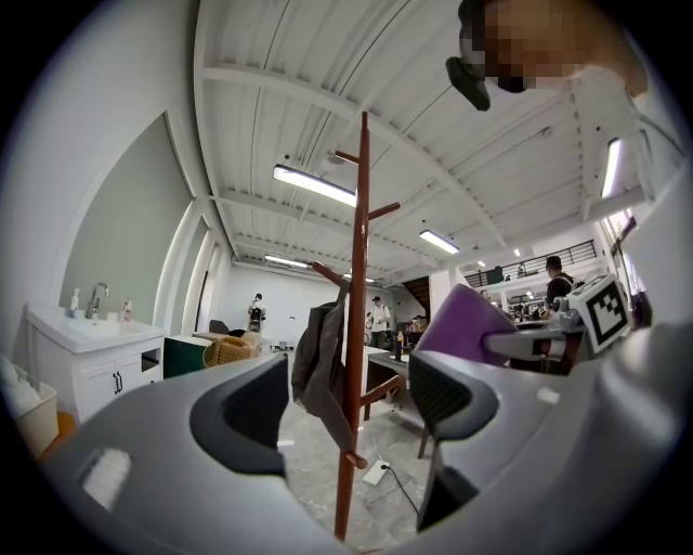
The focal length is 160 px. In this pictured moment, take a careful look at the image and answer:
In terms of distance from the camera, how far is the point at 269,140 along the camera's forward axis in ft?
4.615

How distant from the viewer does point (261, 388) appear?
8.2 centimetres

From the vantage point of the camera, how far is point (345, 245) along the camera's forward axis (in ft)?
12.459

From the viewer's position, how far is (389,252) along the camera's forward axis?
3.916 meters

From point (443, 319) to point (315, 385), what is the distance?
8.17 inches

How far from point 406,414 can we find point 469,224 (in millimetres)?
3129

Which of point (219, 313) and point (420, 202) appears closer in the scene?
point (420, 202)

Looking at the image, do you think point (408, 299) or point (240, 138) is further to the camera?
point (408, 299)

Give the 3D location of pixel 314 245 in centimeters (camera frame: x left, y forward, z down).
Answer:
(82.8, 389.8, -72.9)

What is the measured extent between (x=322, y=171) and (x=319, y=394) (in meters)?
1.917

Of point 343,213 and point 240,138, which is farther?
point 343,213

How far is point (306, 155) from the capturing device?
5.386 ft

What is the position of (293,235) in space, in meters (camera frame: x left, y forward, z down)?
(1.157, 3.314, -0.841)

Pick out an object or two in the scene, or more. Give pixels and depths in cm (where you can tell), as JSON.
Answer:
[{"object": "pole", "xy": [355, 326], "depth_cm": 28.1}, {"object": "garment", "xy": [319, 357]}]

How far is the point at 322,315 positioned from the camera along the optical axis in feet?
0.957

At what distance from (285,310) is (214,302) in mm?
1889

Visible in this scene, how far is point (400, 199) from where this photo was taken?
7.415ft

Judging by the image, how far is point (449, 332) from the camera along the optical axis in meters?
0.184
